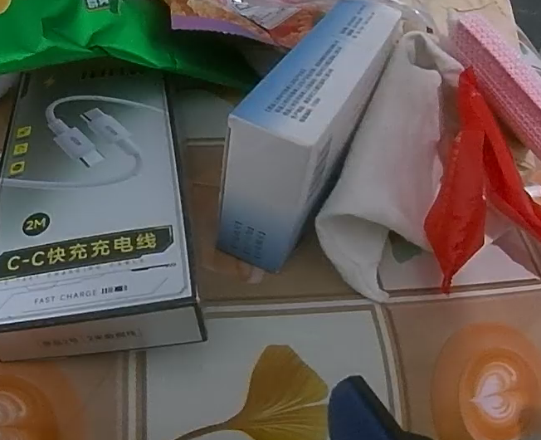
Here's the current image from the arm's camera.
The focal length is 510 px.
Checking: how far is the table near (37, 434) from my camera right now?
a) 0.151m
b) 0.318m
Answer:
a
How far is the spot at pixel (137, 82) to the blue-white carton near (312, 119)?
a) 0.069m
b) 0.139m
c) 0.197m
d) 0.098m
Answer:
d
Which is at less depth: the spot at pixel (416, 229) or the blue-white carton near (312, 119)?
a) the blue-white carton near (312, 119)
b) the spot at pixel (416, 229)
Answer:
a
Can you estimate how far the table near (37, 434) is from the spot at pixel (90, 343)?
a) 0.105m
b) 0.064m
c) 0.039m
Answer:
c
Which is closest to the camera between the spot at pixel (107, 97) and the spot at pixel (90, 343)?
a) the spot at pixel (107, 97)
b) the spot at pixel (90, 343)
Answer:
b
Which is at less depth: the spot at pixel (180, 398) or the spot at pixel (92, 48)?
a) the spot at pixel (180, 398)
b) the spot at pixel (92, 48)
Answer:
a
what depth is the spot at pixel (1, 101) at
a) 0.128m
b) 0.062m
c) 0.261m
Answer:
c
